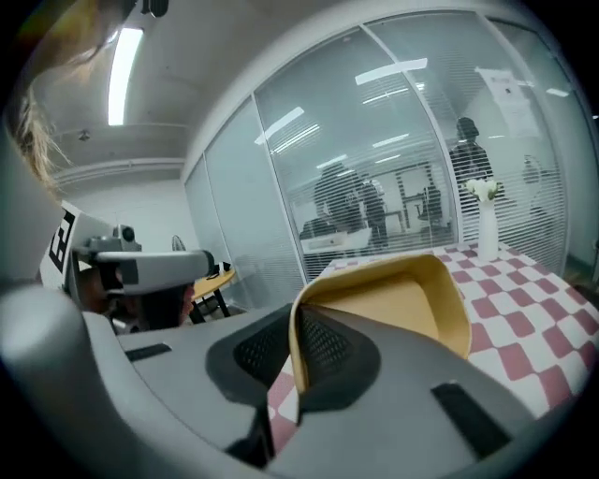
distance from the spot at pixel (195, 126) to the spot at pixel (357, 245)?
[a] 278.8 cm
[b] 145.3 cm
[a]
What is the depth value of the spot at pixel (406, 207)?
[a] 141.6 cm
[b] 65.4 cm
[b]
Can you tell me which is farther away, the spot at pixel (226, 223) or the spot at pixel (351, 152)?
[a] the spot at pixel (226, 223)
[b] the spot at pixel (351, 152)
[a]
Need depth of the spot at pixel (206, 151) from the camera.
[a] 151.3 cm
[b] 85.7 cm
[a]
